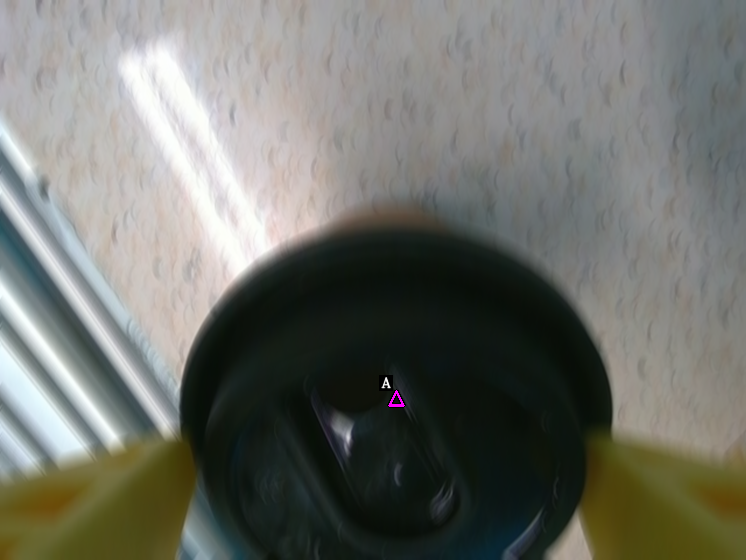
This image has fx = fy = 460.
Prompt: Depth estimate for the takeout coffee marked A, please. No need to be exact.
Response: 8 centimeters

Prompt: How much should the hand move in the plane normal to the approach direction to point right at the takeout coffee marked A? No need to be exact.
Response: 0 centimeters right, then 2 centimeters up

